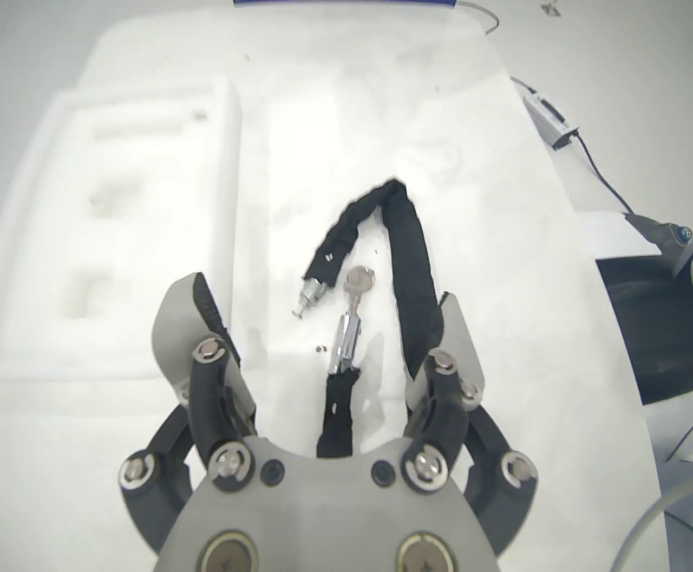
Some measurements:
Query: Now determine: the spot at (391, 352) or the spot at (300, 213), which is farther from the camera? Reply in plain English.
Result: The spot at (300, 213), by depth.
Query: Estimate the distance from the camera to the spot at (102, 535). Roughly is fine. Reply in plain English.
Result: About 16 centimeters from the camera.
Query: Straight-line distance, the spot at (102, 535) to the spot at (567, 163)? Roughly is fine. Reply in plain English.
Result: Close to 168 centimeters.
